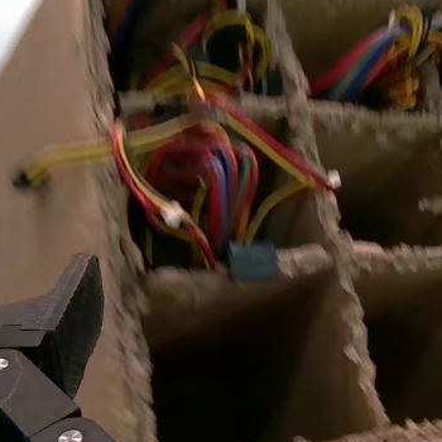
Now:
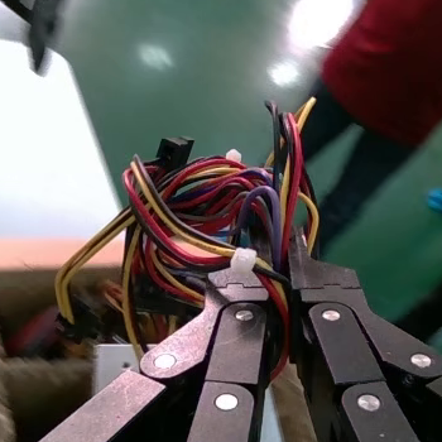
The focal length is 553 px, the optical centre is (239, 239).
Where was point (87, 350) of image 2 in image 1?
[417, 99]
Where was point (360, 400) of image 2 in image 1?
on the gripper
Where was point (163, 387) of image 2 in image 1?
on the gripper
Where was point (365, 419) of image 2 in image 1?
on the gripper
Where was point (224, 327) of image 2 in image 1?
moved
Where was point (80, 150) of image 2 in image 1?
out of view
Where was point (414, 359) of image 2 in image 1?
on the gripper
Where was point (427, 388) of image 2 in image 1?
on the gripper
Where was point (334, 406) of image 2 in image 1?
on the gripper
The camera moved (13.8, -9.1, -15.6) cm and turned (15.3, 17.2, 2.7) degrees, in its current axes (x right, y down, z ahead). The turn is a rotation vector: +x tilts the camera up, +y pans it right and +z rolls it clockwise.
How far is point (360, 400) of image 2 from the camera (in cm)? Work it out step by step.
In image 1: it moves with the camera, so can't triangulate
Depth by eye ≈ 9.0 cm
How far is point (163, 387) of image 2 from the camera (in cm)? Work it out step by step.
In image 1: it moves with the camera, so can't triangulate
Depth by eye ≈ 9.6 cm
